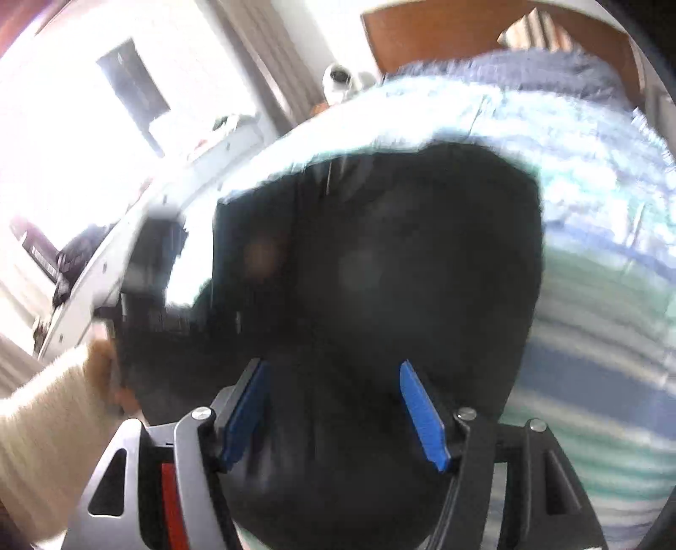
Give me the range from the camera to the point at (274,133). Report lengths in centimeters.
168.9cm
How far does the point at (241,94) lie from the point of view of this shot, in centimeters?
140.6cm
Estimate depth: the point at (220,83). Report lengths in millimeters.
1352mm
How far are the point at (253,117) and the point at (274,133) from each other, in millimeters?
225mm
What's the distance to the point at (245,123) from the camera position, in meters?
1.498m
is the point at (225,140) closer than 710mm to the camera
Nope
